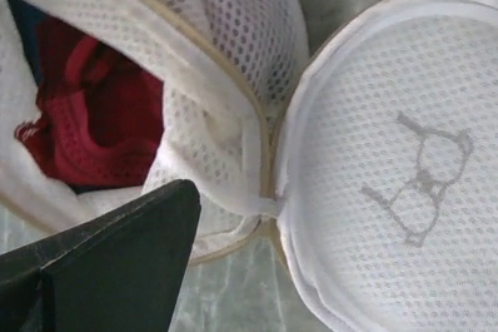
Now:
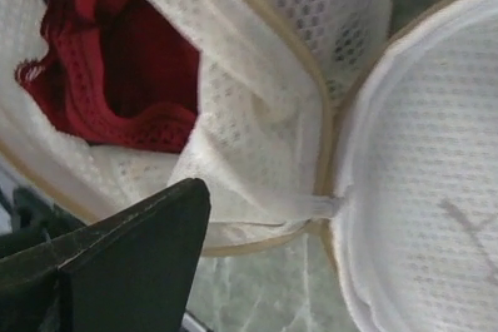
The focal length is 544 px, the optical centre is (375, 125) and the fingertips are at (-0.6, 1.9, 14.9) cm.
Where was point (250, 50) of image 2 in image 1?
[199, 77]
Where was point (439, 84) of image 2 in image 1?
[345, 95]
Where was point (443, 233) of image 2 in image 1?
[366, 213]
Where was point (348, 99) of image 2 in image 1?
[279, 120]
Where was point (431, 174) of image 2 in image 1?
[350, 168]
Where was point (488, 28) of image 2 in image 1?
[372, 44]
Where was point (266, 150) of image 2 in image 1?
[218, 156]
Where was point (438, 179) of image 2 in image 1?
[356, 170]
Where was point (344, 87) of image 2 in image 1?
[277, 116]
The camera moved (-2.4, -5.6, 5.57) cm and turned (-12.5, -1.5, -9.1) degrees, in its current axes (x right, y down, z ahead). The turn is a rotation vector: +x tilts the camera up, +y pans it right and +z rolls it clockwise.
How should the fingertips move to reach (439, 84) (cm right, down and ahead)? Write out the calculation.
Same point in image 1: (345, 95)
Lens distortion: small
Corrected for the turn = (345, 95) rotated by (12.5, 1.5, 9.1) degrees = (373, -30)
Parallax in y = -30 − 84 = -114 px
Pixels from centre = -30 − 125 = -155 px
Depth = (focal length × move down − pixels from centre × move ahead) ÷ parallax = (544 × (-5.6) − (-155) × 5.57) ÷ (-114) = (-3046.4 − (-863.35)) ÷ (-114) = -2183.05 ÷ (-114) = 19.1 cm
Right of the camera = (x − centre x) × depth ÷ focal length = (439 − 375) × 19.1 ÷ 544 = 2.2 cm
Down from the camera = (y − centre y) × depth ÷ focal length = (84 − 125) × 19.1 ÷ 544 = -1.4 cm
Offset = (right, down, depth) − fingertips = (2.2, -1.4, 19.1) − (-0.6, 1.9, 14.9) = (2.8, -3.3, 4.2) cm
Between the fingers? no
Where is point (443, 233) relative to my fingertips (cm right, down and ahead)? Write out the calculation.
Same point in image 1: (366, 213)
Lens distortion: small
Corrected for the turn = (366, 213) rotated by (12.5, 1.5, 9.1) degrees = (376, 93)
Parallax in y = 93 − 233 = -140 px
Pixels from centre = 93 − 125 = -32 px
Depth = (focal length × move down − pixels from centre × move ahead) ÷ parallax = (544 × (-5.6) − (-32) × 5.57) ÷ (-140) = (-3046.4 − (-178.24)) ÷ (-140) = -2868.16 ÷ (-140) = 20.5 cm
Right of the camera = (x − centre x) × depth ÷ focal length = (443 − 375) × 20.5 ÷ 544 = 2.6 cm
Down from the camera = (y − centre y) × depth ÷ focal length = (233 − 125) × 20.5 ÷ 544 = 4.1 cm
Offset = (right, down, depth) − fingertips = (2.6, 4.1, 20.5) − (-0.6, 1.9, 14.9) = (3.2, 2.2, 5.6) cm
Between the fingers? no
